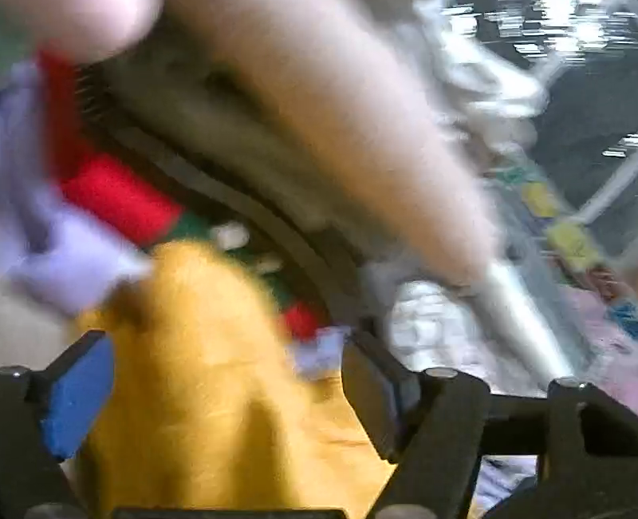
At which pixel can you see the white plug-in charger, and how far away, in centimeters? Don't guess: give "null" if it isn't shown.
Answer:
null
Point to a lilac garment, then give the depth in centimeters. Don't guess: give "null" if it isn't shown.
Answer:
(45, 235), 23.0 centimeters
Tell me how far into the scene pixel (348, 199) sits, measured from the camera.
Answer:
In this image, the depth of pixel (348, 199) is roughly 29.4 centimeters.
What is the distance between the camera and pixel (454, 234)?
Answer:
Looking through the camera, pixel (454, 234) is about 31.7 centimeters away.
